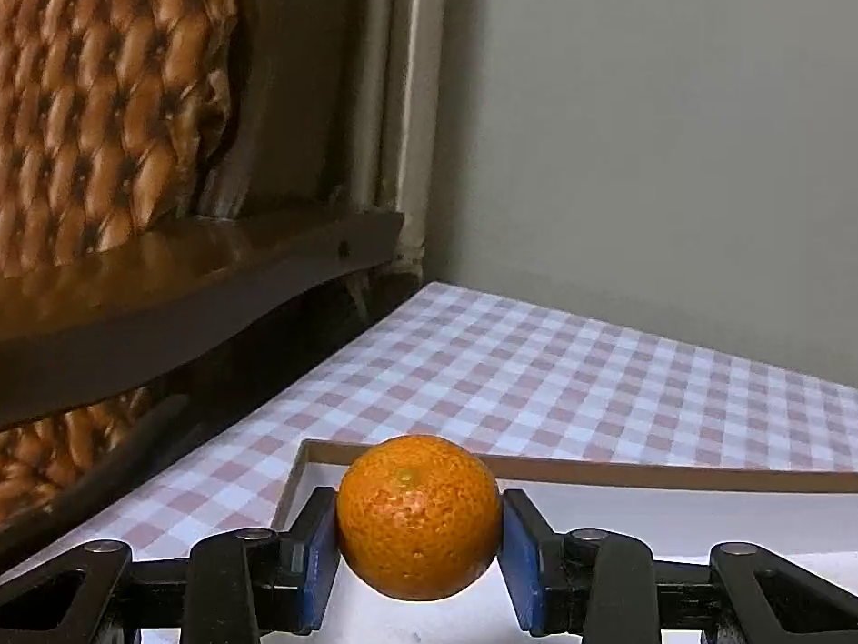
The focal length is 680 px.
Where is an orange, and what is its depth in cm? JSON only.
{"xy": [418, 510], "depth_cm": 12.9}
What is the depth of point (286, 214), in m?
0.47
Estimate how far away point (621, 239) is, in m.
0.54
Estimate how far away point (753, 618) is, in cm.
7.3
